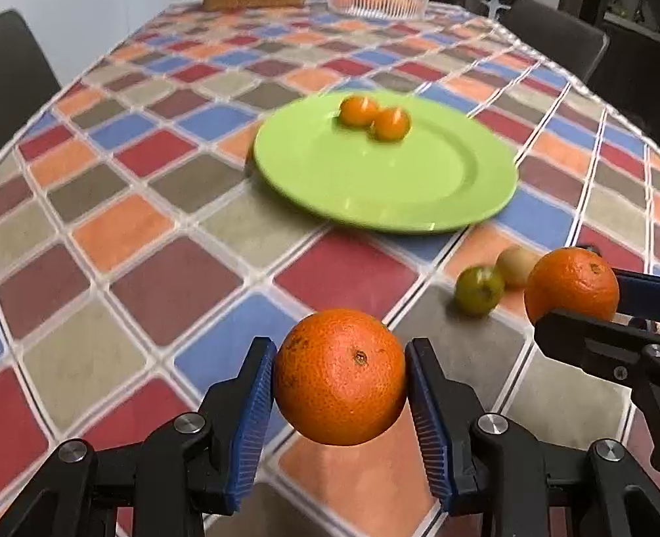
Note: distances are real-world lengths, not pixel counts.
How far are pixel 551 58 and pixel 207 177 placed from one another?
744 millimetres

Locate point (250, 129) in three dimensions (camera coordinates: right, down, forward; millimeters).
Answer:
(-77, -132, 367)

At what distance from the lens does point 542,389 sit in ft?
0.627

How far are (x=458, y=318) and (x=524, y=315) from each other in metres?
0.044

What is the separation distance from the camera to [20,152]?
0.347 m

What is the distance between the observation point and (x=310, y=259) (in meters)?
0.252

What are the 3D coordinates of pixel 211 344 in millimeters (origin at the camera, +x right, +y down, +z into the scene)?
(-63, 41, 207)

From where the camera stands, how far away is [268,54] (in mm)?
537

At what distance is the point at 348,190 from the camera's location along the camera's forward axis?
0.966 ft

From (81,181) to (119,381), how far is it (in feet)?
0.694

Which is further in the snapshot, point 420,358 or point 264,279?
point 264,279

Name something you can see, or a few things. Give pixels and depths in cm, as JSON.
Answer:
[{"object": "bench", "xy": [188, 286], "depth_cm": 23.3}]

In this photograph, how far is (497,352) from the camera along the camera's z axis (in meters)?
0.208

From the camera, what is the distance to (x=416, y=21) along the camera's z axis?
2.556 feet

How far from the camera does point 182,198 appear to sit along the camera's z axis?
0.291 metres

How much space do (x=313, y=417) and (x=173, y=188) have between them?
0.254 metres

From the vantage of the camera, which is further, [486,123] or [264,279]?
[486,123]

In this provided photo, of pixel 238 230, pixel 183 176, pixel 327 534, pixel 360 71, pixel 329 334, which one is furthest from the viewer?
pixel 360 71
